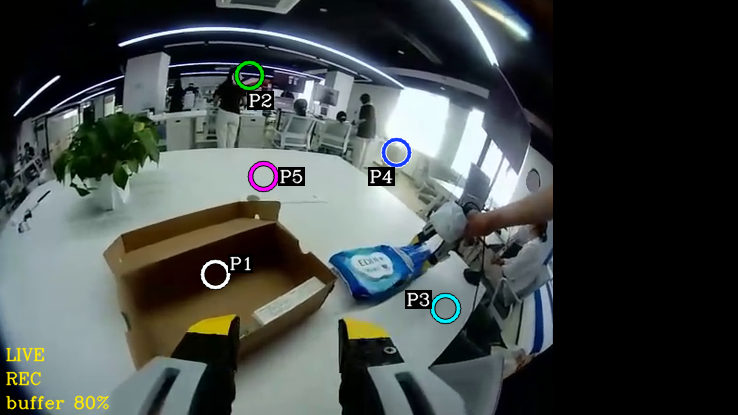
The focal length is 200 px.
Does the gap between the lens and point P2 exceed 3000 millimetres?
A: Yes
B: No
A
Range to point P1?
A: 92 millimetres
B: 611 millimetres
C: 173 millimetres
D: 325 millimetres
D
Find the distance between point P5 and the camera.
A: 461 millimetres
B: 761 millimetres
B
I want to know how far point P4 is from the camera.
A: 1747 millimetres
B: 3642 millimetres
B
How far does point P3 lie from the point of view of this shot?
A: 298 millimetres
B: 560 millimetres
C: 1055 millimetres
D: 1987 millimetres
A
